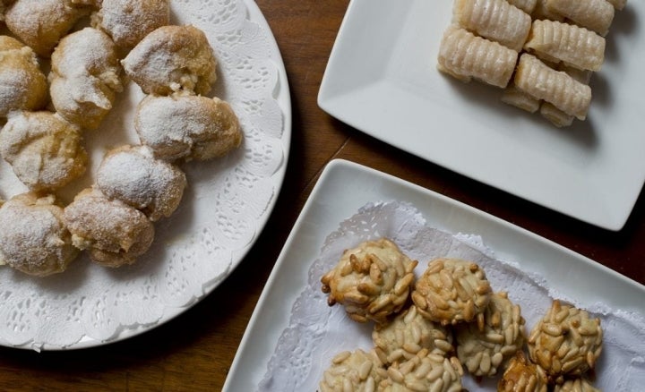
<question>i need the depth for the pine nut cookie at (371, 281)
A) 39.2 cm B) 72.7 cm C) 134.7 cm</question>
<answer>A</answer>
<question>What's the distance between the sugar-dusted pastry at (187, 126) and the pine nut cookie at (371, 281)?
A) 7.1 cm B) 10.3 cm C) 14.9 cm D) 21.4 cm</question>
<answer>B</answer>
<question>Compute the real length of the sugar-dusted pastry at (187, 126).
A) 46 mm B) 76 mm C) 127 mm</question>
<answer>A</answer>
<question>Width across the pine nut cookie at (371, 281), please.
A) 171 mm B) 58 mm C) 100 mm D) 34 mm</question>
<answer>D</answer>
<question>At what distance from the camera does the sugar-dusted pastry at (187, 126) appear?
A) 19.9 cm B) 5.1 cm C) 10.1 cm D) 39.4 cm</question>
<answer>D</answer>
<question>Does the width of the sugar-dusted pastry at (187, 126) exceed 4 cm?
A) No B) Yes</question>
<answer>A</answer>
